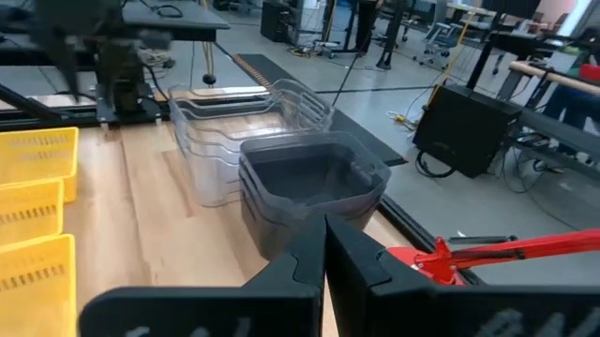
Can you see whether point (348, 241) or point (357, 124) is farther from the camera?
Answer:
point (357, 124)
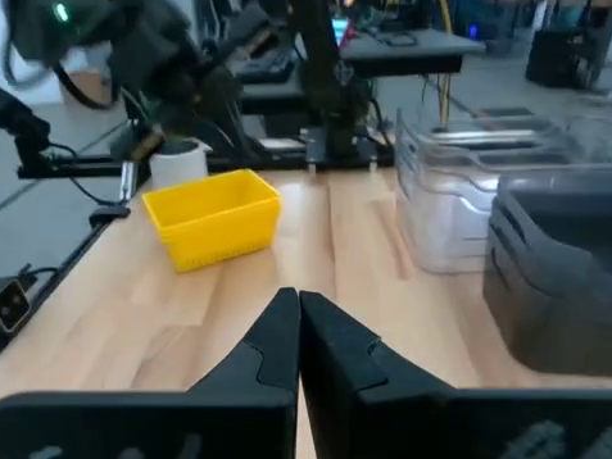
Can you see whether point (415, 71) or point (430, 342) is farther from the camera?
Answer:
point (415, 71)
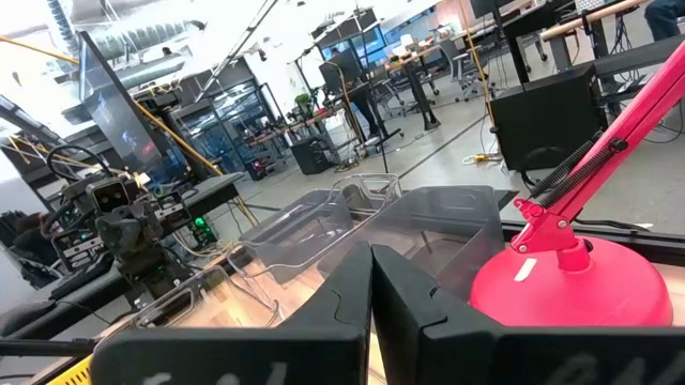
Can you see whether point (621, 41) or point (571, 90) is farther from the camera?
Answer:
point (621, 41)
